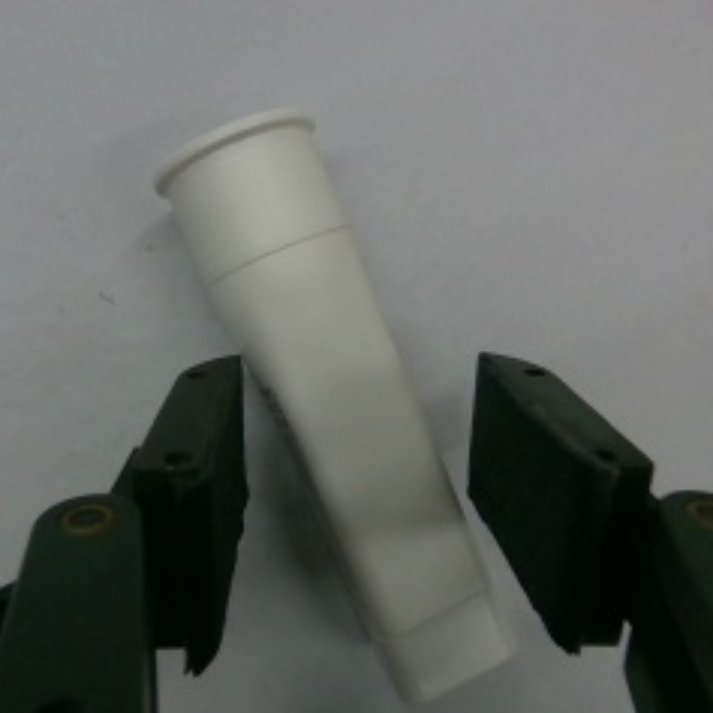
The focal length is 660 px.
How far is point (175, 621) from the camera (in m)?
0.071
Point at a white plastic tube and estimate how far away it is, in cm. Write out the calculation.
Pixel: (242, 182)
Endpoints: (222, 130), (482, 669)
Apparent size = sqrt((482 - 222)**2 + (669 - 130)**2) = 598 px
True size ~ 9.6 cm
Depth = focal length * true size / apparent size = 660 * 9.6 / 598 = 10.6 cm
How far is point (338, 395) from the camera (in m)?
0.105
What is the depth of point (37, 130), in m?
0.118
